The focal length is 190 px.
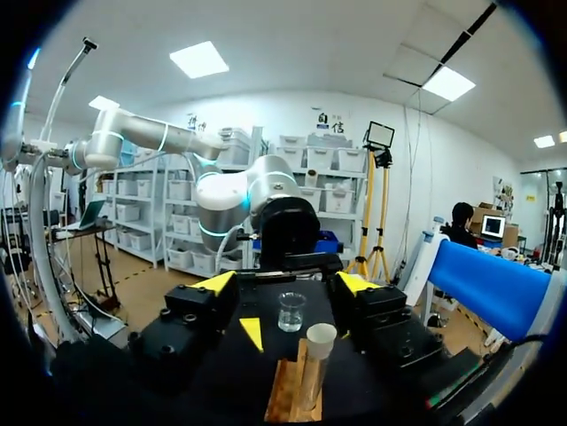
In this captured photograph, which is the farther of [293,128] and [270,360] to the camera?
[293,128]

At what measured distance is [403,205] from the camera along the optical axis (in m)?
2.198

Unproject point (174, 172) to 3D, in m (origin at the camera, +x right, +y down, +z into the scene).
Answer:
(-1.685, -0.520, 2.417)

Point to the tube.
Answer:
(316, 367)

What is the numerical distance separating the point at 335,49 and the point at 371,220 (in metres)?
2.067

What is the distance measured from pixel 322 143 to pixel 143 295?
2.761 meters

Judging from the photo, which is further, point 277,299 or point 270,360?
point 277,299

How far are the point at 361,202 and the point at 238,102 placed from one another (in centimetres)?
221.0

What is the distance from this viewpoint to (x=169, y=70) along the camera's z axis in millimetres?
1575

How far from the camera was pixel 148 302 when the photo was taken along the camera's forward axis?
4.172 feet

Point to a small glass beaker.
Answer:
[291, 311]

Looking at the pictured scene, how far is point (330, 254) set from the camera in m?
0.231

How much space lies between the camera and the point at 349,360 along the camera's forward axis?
266mm

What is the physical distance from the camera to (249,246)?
1.877m

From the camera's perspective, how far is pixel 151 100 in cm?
222.7

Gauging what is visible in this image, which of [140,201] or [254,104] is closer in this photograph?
[254,104]

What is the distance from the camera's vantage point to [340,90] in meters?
2.180

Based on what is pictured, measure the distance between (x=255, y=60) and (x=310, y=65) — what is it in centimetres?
64.0

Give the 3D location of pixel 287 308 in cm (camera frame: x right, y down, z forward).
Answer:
(0.1, 22.1, 36.8)
